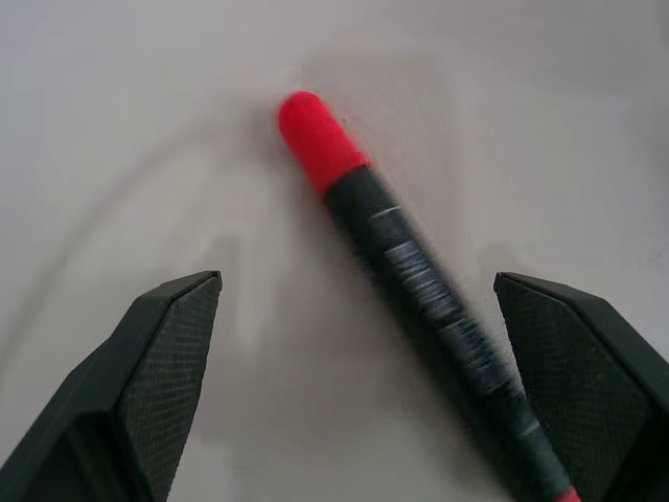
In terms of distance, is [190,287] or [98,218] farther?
[98,218]

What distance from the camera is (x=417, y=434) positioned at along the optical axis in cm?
10.5

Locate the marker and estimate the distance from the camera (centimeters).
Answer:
[418,283], 10.2 centimeters

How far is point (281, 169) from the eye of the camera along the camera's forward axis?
0.12m

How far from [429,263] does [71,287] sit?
100 millimetres

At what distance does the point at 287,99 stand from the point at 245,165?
0.02 meters

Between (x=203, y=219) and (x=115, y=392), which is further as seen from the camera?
(x=203, y=219)

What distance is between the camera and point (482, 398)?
96 millimetres

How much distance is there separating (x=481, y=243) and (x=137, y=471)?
9.8 cm

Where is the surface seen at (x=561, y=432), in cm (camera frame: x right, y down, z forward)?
(4.2, 3.3, 7.5)

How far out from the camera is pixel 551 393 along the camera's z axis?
0.257 ft

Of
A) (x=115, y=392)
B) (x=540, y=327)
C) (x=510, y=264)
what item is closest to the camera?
(x=115, y=392)

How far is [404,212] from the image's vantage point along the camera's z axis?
121 mm

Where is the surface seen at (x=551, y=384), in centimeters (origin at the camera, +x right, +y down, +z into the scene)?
(4.2, 2.5, 7.8)

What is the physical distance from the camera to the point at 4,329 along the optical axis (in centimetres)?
11.3

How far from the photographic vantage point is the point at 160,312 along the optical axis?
71mm

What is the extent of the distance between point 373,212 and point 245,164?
4.4cm

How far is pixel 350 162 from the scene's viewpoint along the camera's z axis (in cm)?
11.0
